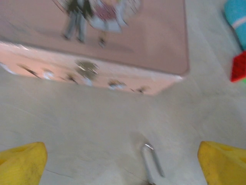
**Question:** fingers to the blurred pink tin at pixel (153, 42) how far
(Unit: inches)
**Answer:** 5.4 inches

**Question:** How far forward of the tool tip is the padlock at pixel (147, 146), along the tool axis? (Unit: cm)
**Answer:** 10.2 centimetres

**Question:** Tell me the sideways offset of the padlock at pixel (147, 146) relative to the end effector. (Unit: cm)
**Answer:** 4.0 centimetres to the right

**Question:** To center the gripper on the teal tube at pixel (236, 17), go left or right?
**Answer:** Right

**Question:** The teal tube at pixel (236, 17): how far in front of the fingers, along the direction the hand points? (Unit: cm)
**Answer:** 30.6 centimetres

